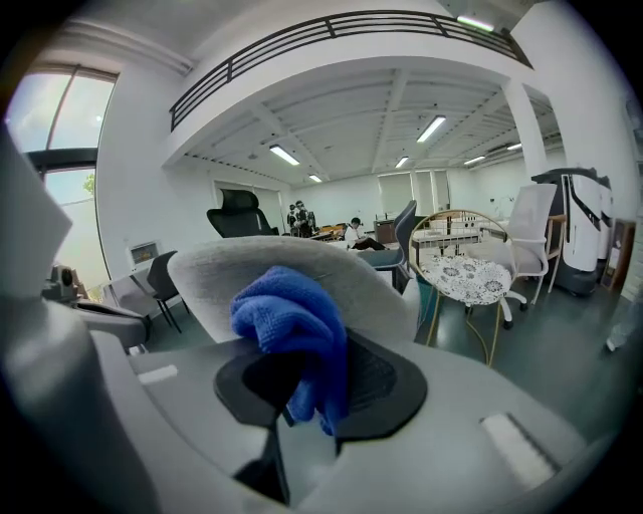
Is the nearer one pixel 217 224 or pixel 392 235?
pixel 217 224

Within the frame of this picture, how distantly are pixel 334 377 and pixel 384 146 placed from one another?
4560 millimetres

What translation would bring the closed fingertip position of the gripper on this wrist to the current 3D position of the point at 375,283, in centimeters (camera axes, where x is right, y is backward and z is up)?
(5.2, -2.2, 2.6)

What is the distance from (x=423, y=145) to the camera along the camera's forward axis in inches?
133.63

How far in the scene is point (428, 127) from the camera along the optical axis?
2051mm

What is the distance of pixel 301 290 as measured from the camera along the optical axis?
0.079m

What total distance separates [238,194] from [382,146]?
3.922m

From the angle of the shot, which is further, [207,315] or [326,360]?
[207,315]

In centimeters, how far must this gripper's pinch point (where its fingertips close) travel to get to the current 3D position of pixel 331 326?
3.2

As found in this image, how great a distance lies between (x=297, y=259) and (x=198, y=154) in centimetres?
385.1

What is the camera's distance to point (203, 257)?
9.4 centimetres

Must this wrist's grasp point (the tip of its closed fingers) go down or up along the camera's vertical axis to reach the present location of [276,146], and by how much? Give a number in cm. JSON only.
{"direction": "up", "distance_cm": 202.0}

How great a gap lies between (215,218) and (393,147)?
15.827 ft

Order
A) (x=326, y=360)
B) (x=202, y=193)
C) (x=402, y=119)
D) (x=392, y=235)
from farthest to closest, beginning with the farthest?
(x=392, y=235), (x=202, y=193), (x=402, y=119), (x=326, y=360)

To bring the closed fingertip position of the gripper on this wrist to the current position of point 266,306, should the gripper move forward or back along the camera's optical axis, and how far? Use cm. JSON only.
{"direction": "back", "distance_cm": 3.7}

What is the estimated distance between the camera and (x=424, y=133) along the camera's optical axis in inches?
88.51

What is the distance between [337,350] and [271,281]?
54 millimetres

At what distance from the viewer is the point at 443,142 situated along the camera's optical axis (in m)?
2.873

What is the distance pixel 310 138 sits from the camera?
2.832 meters

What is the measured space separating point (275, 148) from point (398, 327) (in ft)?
10.426

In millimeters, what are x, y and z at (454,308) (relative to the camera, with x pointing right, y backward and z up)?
(1041, -951, -445)

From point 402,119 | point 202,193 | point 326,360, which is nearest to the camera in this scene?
point 326,360

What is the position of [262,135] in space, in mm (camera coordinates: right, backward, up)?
(-1167, -2324, 2242)

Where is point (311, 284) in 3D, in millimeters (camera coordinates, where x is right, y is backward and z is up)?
(-7, -85, -18)

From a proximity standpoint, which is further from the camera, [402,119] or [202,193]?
[202,193]

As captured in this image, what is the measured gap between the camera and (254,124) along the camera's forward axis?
195.9cm

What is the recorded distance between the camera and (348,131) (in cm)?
269.6
